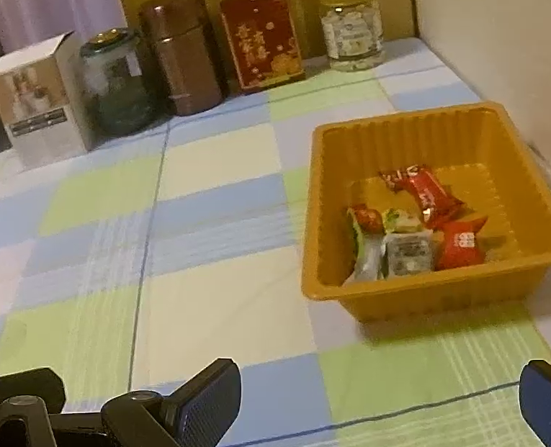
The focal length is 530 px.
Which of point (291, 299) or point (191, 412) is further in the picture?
point (291, 299)

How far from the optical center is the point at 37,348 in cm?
53.5

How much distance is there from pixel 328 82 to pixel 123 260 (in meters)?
0.453

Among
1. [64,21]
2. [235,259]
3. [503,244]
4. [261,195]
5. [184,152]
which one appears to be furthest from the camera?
[64,21]

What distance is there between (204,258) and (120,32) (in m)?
0.475

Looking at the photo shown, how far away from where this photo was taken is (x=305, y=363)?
17.13 inches

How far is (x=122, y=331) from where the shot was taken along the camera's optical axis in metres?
0.526

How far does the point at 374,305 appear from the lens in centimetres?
41.6

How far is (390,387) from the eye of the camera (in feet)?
1.285

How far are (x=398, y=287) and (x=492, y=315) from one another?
3.98 inches

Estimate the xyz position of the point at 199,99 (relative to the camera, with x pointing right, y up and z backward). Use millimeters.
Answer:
(-131, 206, -887)

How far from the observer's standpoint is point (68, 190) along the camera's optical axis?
2.617ft

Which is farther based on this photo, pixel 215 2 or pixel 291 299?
pixel 215 2

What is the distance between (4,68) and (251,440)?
28.78 inches

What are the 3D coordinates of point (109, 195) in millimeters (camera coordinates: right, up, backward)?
(-241, 41, -755)

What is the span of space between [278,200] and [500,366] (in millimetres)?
337

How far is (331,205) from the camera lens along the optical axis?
0.522 meters

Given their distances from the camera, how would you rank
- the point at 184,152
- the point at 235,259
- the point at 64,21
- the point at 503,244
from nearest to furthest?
the point at 503,244
the point at 235,259
the point at 184,152
the point at 64,21

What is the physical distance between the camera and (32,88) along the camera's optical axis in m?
0.808

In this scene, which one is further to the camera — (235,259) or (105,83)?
(105,83)

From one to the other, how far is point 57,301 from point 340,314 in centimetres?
33.3

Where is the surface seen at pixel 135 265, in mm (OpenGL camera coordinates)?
(-162, -47, -606)

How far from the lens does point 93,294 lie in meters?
0.583
